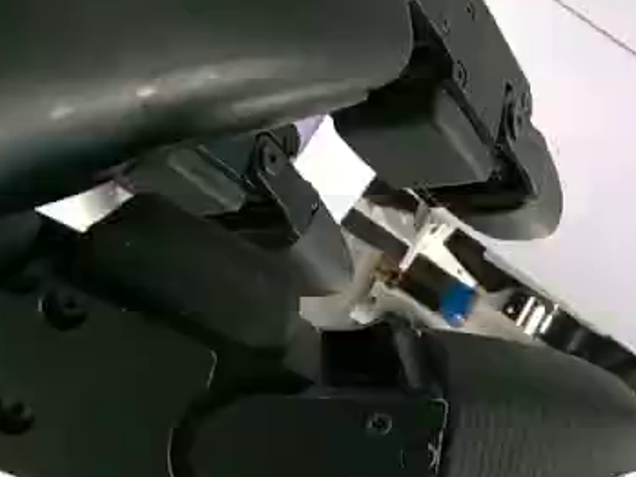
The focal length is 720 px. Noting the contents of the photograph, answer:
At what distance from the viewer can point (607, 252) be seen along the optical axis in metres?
0.716

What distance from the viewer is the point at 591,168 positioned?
645mm

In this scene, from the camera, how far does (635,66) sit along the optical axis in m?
0.540

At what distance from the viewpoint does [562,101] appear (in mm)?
613

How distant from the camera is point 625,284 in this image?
0.732m

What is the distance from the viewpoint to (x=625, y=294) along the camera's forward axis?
2.434ft

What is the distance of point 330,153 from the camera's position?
63.5 cm

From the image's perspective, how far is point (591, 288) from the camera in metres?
0.776
